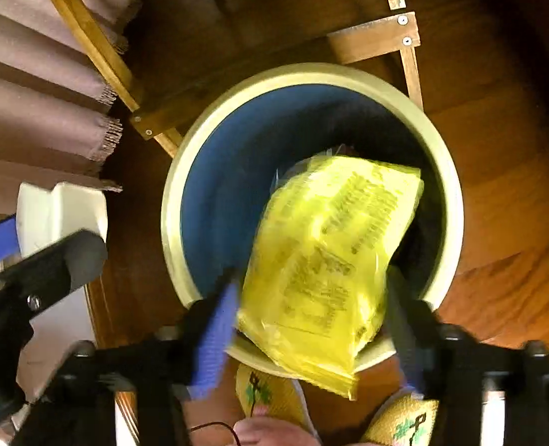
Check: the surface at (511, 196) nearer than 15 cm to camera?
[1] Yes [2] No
[2] No
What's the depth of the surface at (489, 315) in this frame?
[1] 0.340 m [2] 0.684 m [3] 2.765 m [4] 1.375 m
[1] 0.340 m
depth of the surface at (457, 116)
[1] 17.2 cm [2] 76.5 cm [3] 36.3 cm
[3] 36.3 cm
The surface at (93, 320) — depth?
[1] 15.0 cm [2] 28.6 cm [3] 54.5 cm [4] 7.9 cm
[3] 54.5 cm
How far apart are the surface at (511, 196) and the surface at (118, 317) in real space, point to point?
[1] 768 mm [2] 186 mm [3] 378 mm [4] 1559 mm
[1] 768 mm
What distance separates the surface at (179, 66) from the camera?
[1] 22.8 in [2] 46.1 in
[1] 22.8 in
